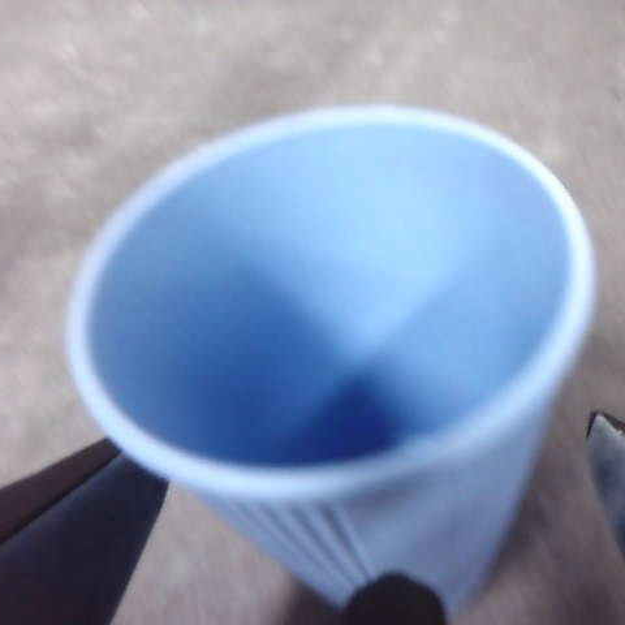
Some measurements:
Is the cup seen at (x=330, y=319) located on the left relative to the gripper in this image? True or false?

True.

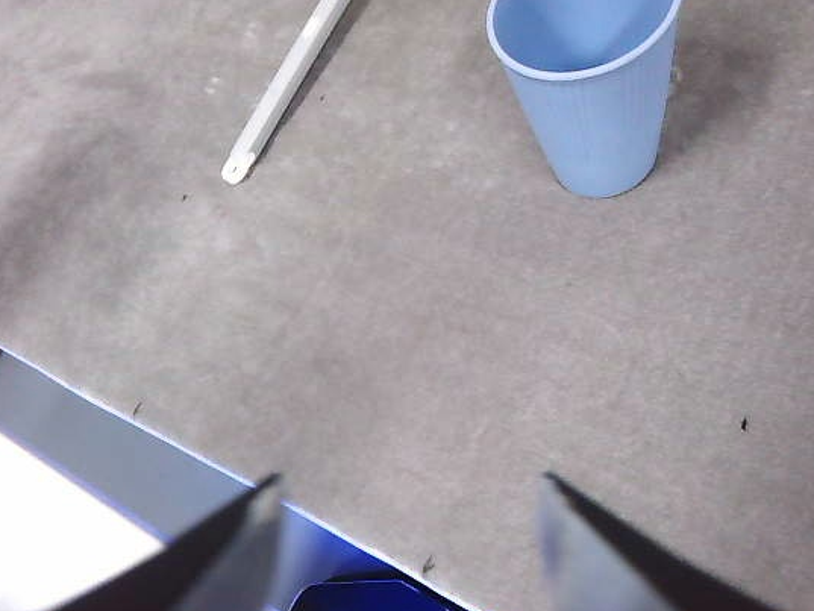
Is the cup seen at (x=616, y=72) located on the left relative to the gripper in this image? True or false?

False.

